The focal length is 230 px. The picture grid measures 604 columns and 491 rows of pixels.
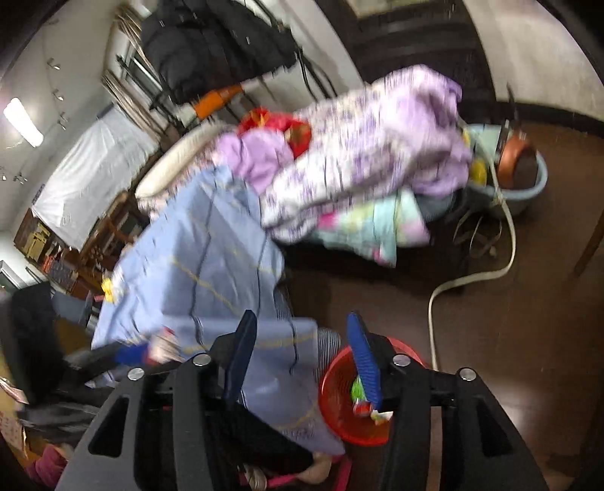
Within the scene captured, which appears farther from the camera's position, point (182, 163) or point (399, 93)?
point (182, 163)

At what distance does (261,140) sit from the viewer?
704 millimetres

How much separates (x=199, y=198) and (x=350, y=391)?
22.41 inches

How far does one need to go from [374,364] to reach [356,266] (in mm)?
694

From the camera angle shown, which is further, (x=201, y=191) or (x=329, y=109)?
(x=329, y=109)

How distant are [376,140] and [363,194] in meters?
0.11

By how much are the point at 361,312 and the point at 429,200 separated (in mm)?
404

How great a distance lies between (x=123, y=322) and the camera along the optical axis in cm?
29.8

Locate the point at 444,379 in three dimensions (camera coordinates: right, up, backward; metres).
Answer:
(0.054, -0.046, -0.068)

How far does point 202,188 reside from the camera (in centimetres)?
54.5

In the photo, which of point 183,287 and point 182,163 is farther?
point 182,163

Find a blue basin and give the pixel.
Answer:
[517, 194]

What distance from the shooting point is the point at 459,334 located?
0.46 m

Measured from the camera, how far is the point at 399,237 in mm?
407

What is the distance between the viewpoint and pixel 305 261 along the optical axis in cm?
90.2

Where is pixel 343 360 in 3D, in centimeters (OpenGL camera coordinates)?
(8.0, -20.6, -43.1)

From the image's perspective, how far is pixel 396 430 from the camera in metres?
0.05

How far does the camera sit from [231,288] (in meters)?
0.43
